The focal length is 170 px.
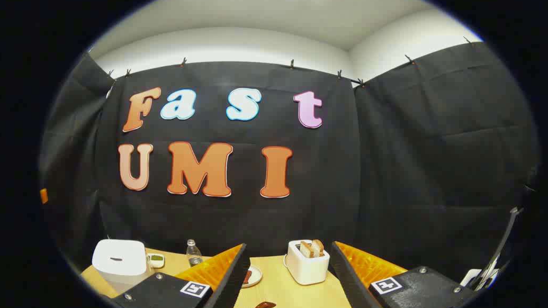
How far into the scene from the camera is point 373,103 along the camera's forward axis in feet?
3.161

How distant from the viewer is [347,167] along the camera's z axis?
99.0 centimetres

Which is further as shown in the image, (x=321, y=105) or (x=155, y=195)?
(x=321, y=105)

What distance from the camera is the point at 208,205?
0.845m

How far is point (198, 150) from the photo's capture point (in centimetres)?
87.6

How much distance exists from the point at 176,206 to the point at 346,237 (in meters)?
1.084

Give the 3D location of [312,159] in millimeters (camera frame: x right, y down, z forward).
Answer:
(225, 32, 997)

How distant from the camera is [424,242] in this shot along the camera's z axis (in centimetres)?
44.2

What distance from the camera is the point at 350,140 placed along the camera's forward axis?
1021 millimetres

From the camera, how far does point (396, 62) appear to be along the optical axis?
1.053 metres

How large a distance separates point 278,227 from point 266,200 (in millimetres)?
194

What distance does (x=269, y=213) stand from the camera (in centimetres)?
90.4

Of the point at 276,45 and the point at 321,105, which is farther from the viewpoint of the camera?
the point at 276,45

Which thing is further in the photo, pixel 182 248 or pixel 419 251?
pixel 182 248

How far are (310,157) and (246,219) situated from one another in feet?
1.795

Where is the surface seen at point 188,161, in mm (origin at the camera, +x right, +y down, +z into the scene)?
(-467, 37, 854)

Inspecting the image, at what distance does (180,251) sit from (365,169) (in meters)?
1.297
